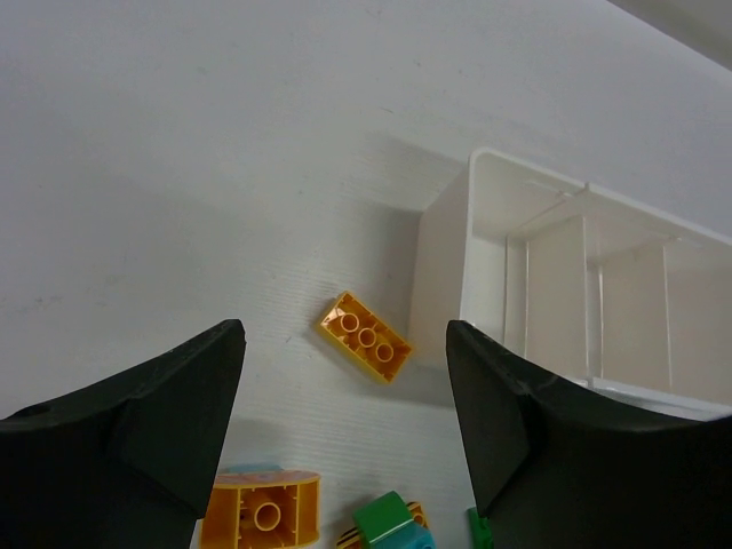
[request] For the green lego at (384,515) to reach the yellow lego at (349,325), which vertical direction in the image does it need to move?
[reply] up
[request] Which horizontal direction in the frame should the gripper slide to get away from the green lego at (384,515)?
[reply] left
